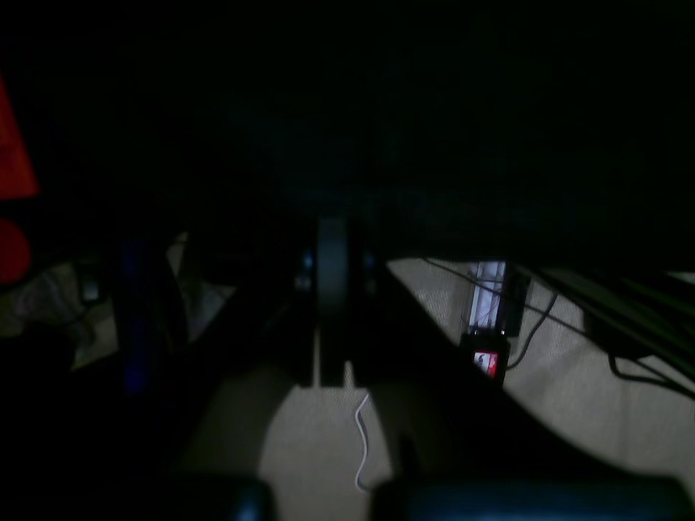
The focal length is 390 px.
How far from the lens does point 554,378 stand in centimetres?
99.5

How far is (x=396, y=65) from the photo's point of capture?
0.142m

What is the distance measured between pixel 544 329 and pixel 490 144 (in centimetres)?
94.4

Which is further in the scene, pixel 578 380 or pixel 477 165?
pixel 578 380

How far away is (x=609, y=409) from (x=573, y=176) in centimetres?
110.8

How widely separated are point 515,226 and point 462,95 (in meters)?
0.053

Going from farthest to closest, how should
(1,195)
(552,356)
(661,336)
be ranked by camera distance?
1. (552,356)
2. (661,336)
3. (1,195)

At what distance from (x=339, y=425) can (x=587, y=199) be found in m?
1.041

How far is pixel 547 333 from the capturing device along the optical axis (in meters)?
0.969

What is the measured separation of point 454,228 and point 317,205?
54 millimetres

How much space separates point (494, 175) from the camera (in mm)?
151

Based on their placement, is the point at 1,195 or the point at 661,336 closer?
the point at 1,195

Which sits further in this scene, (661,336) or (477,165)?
(661,336)

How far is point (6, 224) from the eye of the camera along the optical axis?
0.421ft

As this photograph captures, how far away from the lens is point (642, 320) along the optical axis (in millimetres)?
378

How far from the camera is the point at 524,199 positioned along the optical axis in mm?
153

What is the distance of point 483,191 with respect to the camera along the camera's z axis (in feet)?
0.501

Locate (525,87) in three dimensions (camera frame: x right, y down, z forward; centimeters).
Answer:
(6.3, -6.1, 14.3)

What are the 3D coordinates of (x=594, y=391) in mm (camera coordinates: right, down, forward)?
(613, 324, 998)

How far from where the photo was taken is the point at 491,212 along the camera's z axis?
0.155m

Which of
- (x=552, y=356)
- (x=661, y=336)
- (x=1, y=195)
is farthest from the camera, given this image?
(x=552, y=356)

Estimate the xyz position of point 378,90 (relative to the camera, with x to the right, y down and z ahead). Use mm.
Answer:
(11, -62, 144)

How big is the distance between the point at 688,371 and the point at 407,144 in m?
0.351
